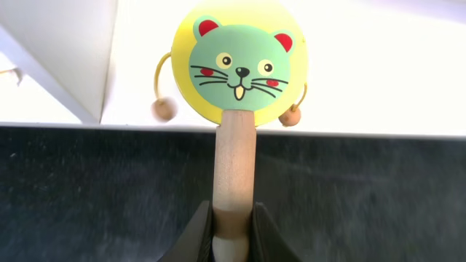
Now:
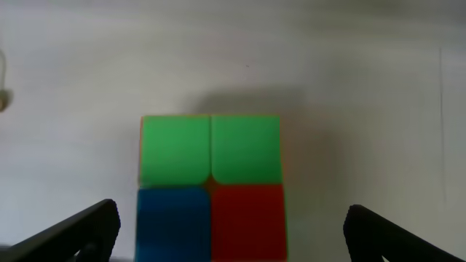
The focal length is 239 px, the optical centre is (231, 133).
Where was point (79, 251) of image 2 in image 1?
on the gripper
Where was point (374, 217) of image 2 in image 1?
on the gripper
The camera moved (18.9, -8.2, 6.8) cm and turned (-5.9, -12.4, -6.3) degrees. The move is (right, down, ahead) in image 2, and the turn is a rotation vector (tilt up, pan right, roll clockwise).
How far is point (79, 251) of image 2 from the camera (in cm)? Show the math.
Same point in image 1: it moves with the camera, so can't triangulate
Estimated depth ≈ 7.5 cm
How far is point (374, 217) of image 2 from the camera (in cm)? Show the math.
Same point in image 1: it moves with the camera, so can't triangulate
Estimated depth ≈ 8.3 cm
